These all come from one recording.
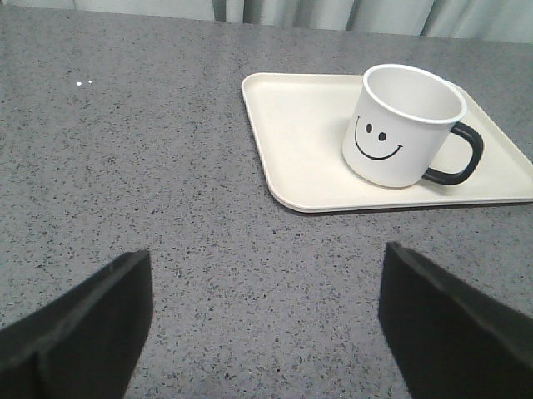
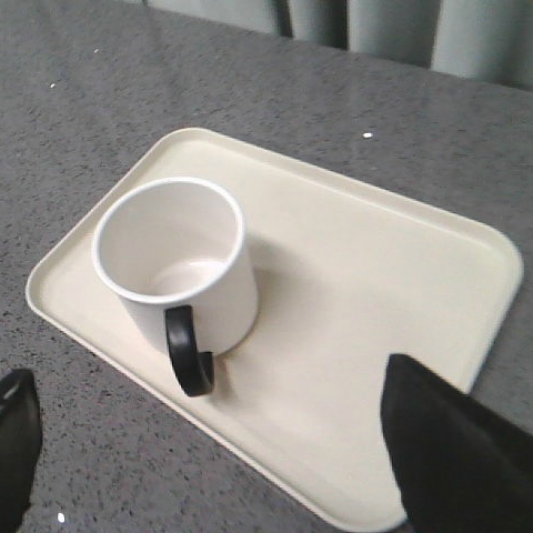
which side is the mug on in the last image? left
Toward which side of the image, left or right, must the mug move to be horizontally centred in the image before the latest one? left
